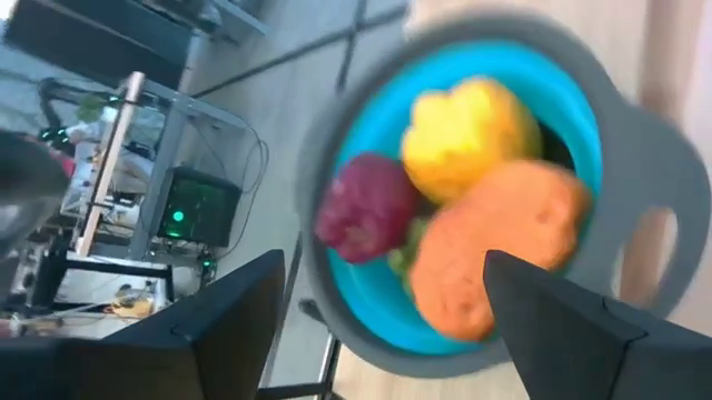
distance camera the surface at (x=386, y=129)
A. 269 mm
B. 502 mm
A. 269 mm

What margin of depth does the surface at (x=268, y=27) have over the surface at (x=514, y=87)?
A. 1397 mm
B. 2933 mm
B. 2933 mm

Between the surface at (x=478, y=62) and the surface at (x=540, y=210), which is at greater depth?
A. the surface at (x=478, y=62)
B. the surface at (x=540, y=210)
A. the surface at (x=478, y=62)

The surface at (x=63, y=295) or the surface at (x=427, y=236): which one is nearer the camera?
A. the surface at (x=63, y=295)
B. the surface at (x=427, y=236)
B. the surface at (x=427, y=236)

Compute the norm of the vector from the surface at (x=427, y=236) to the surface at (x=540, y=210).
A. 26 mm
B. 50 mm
B. 50 mm

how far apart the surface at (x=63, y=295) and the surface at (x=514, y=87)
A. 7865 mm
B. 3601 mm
B. 3601 mm

